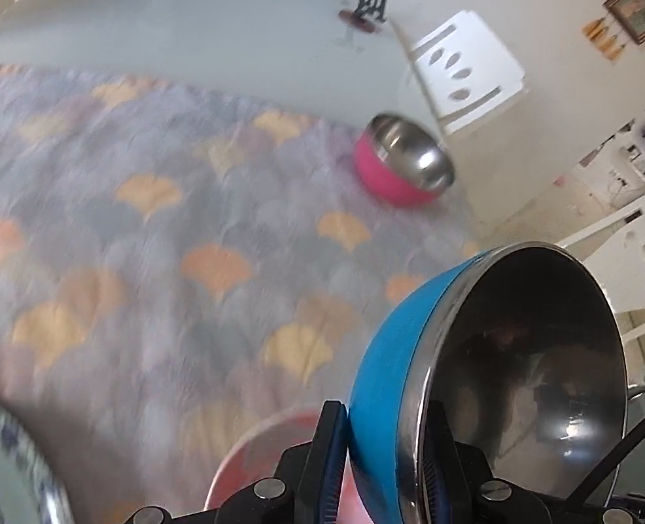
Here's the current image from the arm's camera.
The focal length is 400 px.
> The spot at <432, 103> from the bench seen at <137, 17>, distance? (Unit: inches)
23.3 inches.
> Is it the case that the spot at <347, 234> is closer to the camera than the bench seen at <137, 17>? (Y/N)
Y.
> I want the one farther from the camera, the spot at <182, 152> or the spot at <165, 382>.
The spot at <182, 152>.
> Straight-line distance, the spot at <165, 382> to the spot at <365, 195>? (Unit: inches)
11.5 inches.
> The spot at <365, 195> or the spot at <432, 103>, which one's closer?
The spot at <365, 195>.
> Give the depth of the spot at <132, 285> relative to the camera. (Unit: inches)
10.9 inches.
